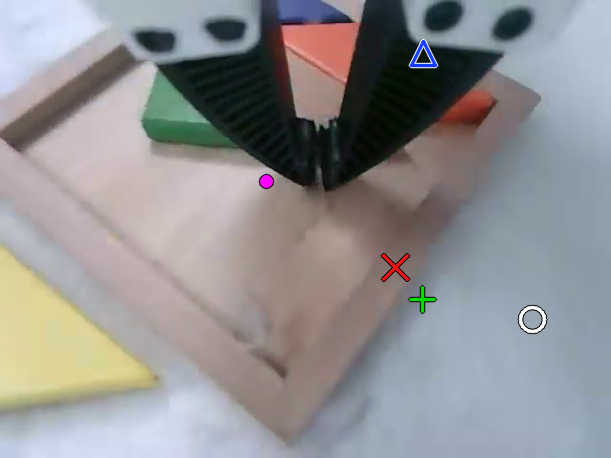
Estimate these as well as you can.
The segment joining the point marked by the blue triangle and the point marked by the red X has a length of 4.8 cm.
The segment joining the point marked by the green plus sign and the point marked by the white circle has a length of 2.7 cm.
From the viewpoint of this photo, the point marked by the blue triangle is 8.0 cm away.
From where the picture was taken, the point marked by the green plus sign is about 10.7 cm away.
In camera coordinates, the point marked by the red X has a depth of 10.3 cm.
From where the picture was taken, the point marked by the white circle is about 10.6 cm away.
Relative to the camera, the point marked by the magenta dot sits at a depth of 12.0 cm.
